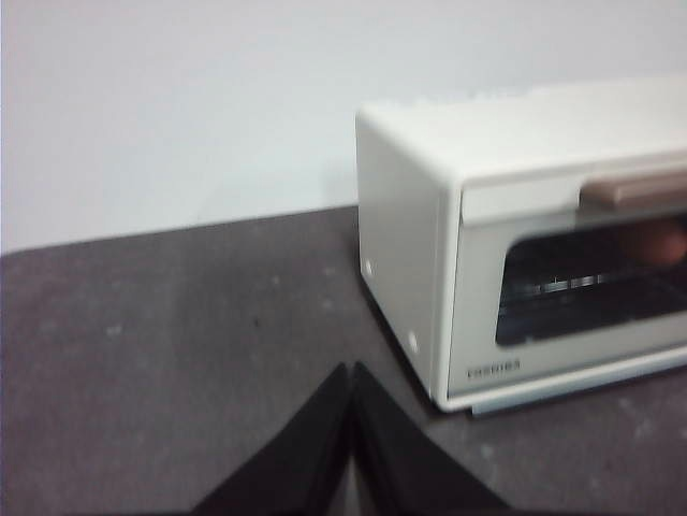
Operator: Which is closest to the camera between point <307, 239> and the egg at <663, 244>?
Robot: The egg at <663, 244>
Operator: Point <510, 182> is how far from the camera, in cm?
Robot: 26.9 cm
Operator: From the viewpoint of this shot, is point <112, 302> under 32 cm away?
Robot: No
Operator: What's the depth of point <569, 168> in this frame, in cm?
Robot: 27.5 cm
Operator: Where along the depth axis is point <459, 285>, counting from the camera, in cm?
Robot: 29.6 cm
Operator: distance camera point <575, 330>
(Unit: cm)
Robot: 34.7 cm
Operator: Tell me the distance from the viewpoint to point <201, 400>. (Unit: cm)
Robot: 40.1 cm
